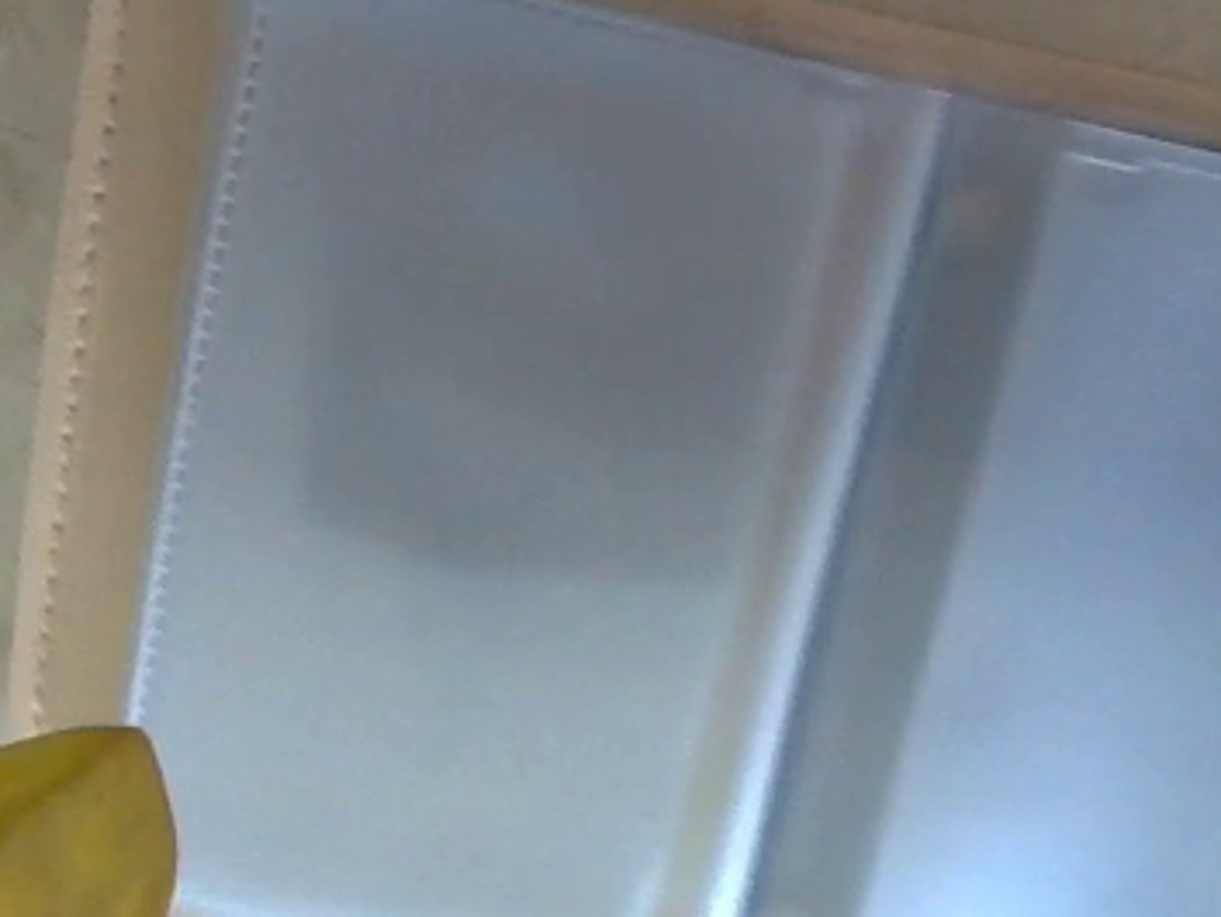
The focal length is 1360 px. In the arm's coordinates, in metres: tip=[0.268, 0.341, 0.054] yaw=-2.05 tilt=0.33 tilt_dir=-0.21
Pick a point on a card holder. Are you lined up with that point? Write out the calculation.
Card holder: pixel (935, 593)
Going straight down, the gripper lands at: (794, 626)
Offset right in the picture ~ 0.012 m
Offset up in the picture ~ 0.003 m
Picture right, in the arm's axes = (cos(yaw), sin(yaw)) = (cos(-2.05), sin(-2.05)) = (-0.461, -0.887)
Picture up, in the arm's axes = (-sin(yaw), cos(yaw)) = (0.887, -0.461)
Move = offset right * picture right + offset up * picture up = 0.012 * (-0.461, -0.887) + 0.003 * (0.887, -0.461) = (-0.003, -0.012) m
Target = tip + move = (0.268, 0.341) + (-0.003, -0.012) = (0.265, 0.329) m
Distance to move = sqrt((-0.003)**2 + (-0.012)**2) = 0.012 m
Lined up (within 0.02 m)? 0.012 < 0.02, so yes
